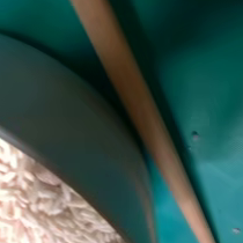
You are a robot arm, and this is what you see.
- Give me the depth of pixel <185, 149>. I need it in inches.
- Roughly 4.2 in.
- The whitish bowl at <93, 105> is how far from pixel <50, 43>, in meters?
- Roughly 0.021 m.
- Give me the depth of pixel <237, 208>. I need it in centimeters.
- Roughly 11.6 cm.
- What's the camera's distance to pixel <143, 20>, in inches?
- Roughly 3.5 in.
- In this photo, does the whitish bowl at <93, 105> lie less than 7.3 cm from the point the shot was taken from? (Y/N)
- N.
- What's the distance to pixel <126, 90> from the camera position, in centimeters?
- Roughly 9.3 cm.
